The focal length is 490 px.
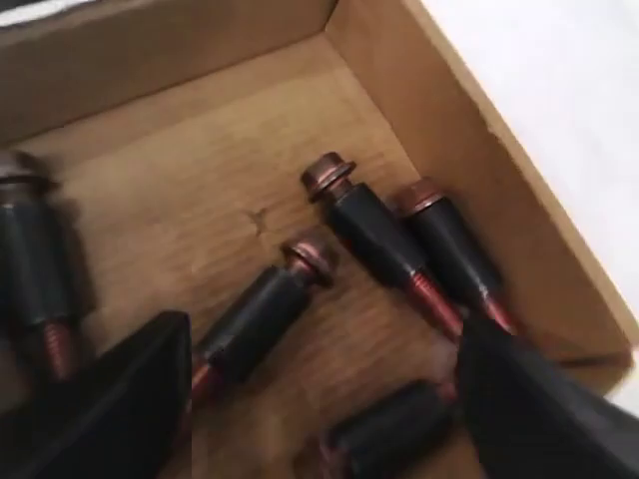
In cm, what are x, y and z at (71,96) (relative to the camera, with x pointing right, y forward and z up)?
(-7.7, 15.5, 3.8)

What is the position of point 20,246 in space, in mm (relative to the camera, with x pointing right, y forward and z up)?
(-82, 136, -8)

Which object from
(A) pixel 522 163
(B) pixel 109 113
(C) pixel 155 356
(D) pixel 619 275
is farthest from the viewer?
(D) pixel 619 275

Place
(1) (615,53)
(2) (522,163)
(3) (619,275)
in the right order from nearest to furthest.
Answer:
(2) (522,163) < (3) (619,275) < (1) (615,53)

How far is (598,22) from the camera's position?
0.229 meters

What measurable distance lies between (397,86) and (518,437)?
0.372ft

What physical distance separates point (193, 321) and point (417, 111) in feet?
0.323

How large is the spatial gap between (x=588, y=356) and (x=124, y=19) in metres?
0.165

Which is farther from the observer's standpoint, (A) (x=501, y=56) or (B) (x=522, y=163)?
(A) (x=501, y=56)

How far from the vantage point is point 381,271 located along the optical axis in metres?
0.155

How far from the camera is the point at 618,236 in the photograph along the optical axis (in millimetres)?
197

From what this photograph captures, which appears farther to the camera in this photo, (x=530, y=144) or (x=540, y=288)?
(x=530, y=144)

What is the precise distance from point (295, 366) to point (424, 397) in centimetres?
3.9

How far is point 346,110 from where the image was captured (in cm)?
18.2

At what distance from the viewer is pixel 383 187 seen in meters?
0.175

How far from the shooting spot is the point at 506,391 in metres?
0.094

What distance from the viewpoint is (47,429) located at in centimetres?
6.9

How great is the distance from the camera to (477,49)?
0.208 metres

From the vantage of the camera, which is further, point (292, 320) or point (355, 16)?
point (355, 16)

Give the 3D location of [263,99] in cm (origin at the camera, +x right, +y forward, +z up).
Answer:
(-2.1, 17.8, 4.3)

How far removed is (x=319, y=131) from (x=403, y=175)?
35mm

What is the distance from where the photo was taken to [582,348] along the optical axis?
146 millimetres
